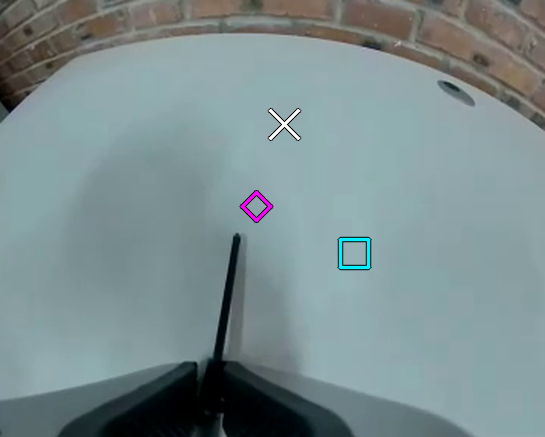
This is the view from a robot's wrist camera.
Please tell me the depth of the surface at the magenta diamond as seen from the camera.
around 6.2 inches
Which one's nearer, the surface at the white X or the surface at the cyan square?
the surface at the cyan square
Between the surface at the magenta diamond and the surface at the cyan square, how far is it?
around 2.7 inches
